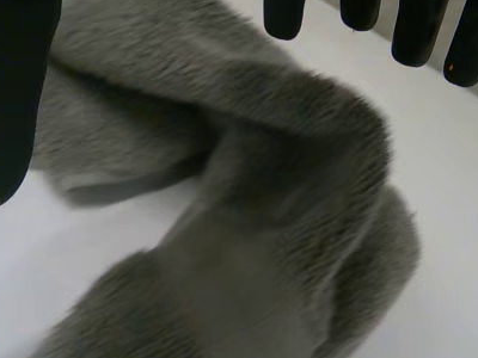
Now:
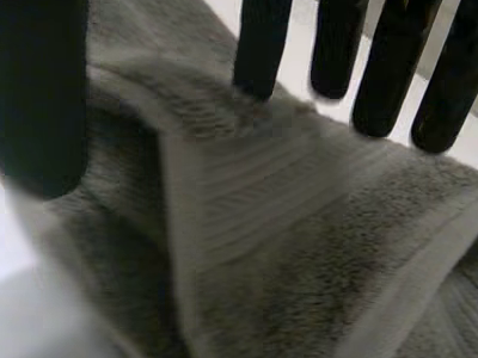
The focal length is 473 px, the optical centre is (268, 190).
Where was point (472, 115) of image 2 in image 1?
out of view
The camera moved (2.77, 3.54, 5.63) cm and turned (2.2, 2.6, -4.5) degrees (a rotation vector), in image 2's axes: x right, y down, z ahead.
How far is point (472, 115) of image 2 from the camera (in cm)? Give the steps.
Same point in image 1: out of view, so can't triangulate
Estimated depth ≈ 61.5 cm
